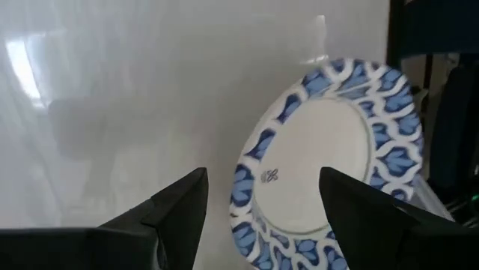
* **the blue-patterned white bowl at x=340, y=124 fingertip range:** 130 mm
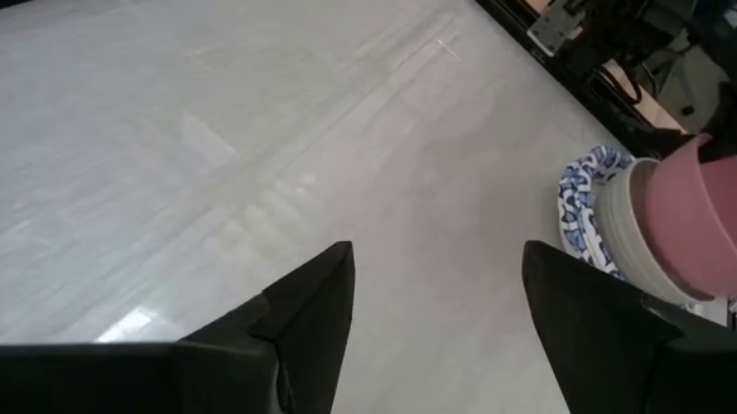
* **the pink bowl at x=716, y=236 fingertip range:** 319 mm
